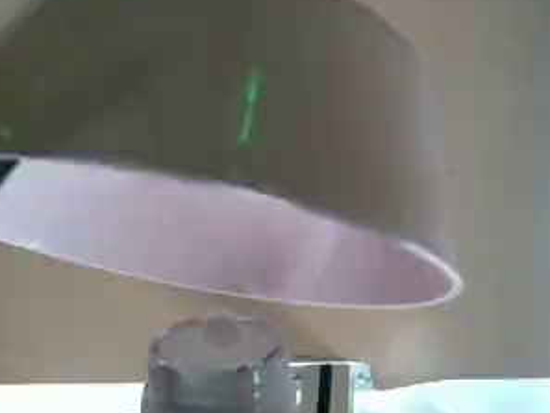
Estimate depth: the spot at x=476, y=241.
19.6 inches.
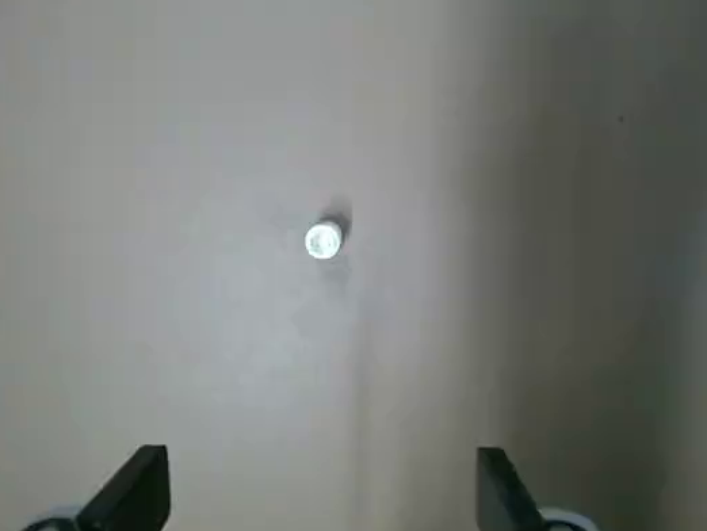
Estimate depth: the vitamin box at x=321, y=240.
20.1 inches.
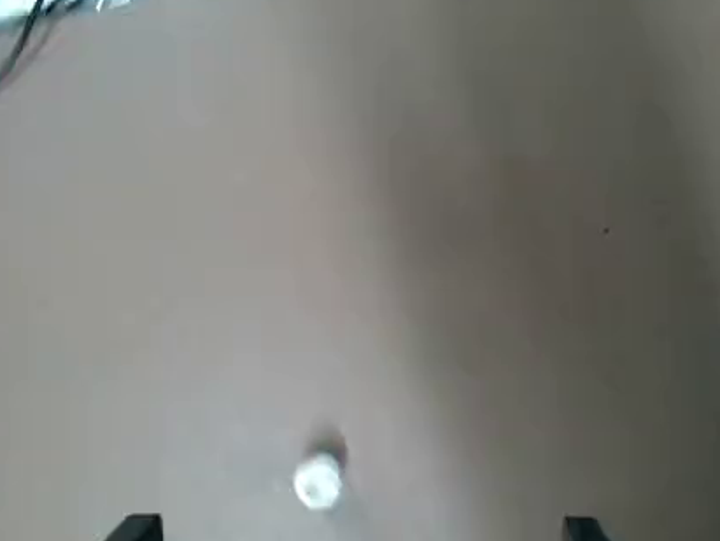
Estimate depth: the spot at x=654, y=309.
22.2 inches.
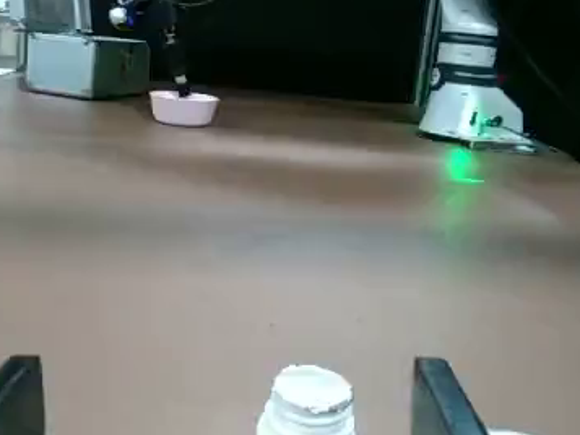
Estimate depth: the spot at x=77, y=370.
12.1 inches.
